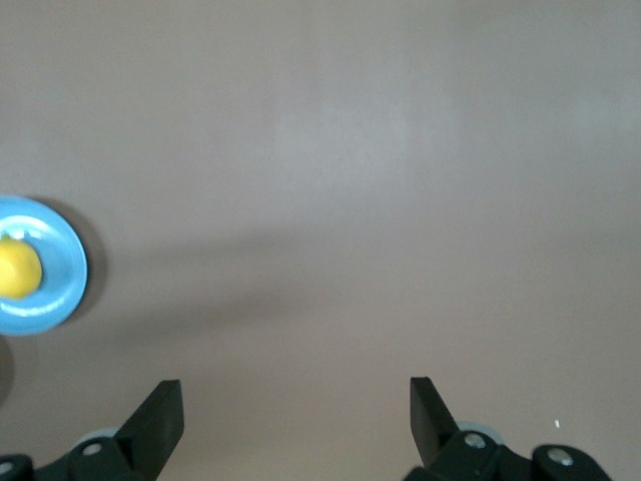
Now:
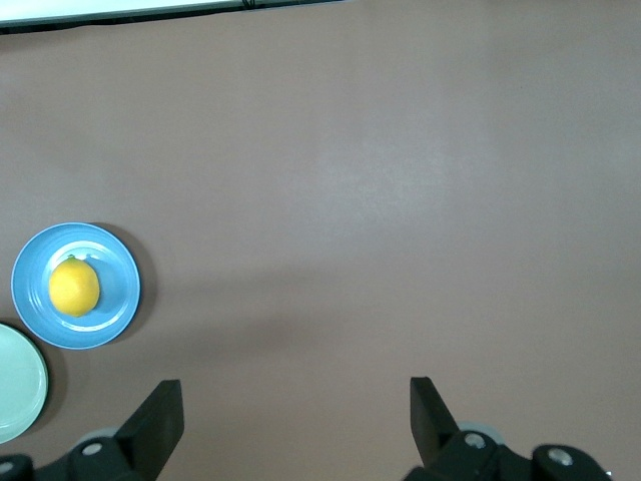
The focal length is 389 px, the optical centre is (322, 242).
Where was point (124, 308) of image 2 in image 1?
[72, 287]
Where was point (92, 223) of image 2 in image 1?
[27, 197]
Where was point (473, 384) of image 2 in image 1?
[434, 348]
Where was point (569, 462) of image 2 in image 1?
on the gripper
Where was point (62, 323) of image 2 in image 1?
[2, 307]
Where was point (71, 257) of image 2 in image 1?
[6, 235]
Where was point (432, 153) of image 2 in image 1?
[394, 117]
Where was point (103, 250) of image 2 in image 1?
[42, 226]
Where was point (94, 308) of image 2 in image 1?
[37, 289]
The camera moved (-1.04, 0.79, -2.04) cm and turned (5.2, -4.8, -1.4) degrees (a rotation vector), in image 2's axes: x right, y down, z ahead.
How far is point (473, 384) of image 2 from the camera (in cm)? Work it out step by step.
In image 1: (434, 348)
Lens distortion: small
Corrected for the turn = (434, 348) rotated by (-5.2, 4.8, 1.4) degrees = (471, 394)
Parallax in y = 394 - 384 = 10 px
Pixels from centre = 394 - 242 = 152 px
Depth = (focal length * move down - pixels from centre * move ahead) / parallax = (389 * 0.79 - 152 * (-2.04)) / 10 = (307.31 - (-310.08)) / 10 = 617.39 / 10 = 61.7 cm
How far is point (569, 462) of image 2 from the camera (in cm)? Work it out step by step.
In image 1: it moves with the camera, so can't triangulate
Estimated depth: about 9.2 cm
